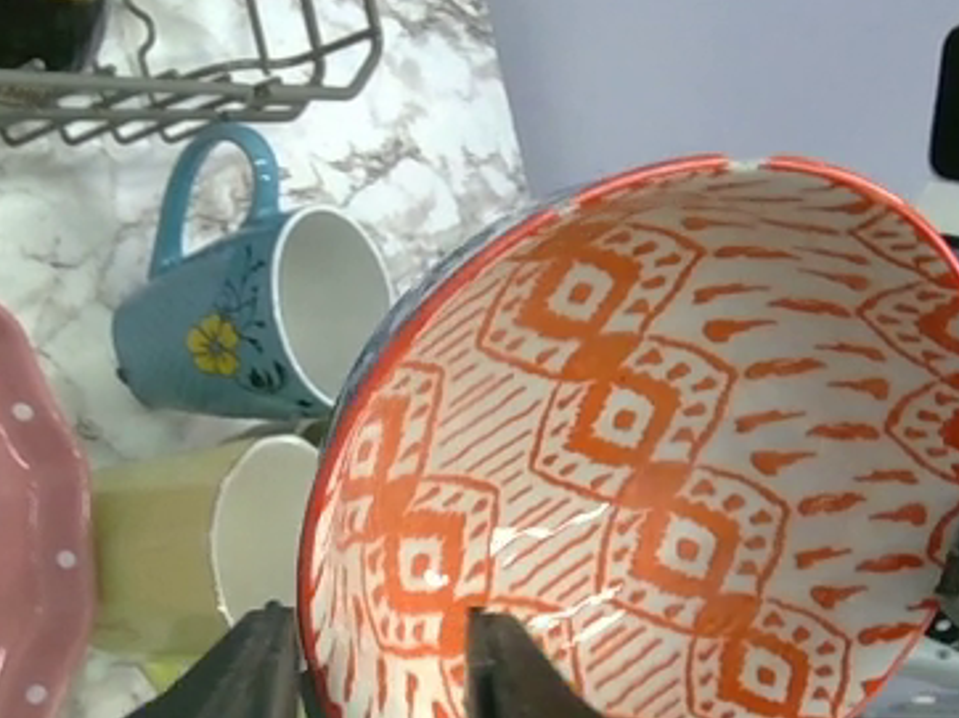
(1) Assume the mug near x=247, y=329 stays where it is. Does the gripper need to move right to align with it?
Solution: No.
(2) Suppose the gripper extends 87 millimeters forward. Do the fingertips end up beyond the point level with the mug near x=247, y=329?
Solution: No.
